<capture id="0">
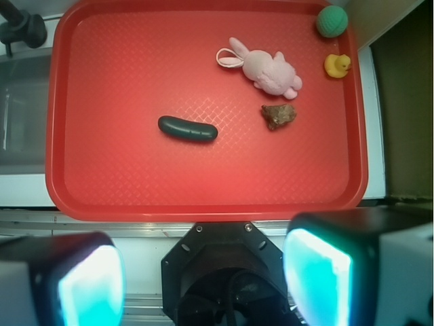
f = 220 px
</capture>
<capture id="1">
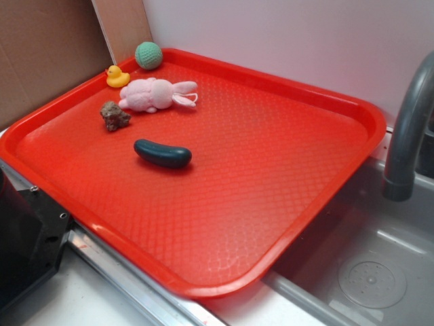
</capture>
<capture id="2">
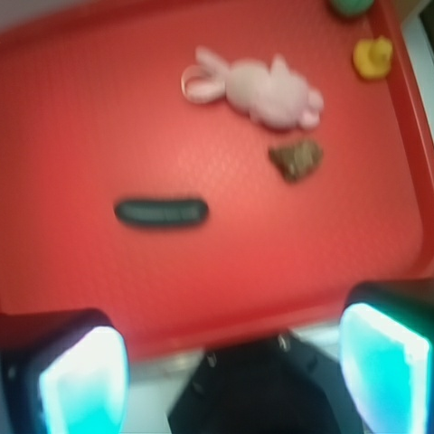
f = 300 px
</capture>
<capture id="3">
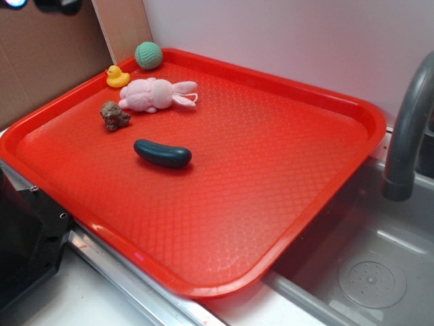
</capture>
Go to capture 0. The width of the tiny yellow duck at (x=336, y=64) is 3.2 centimeters.
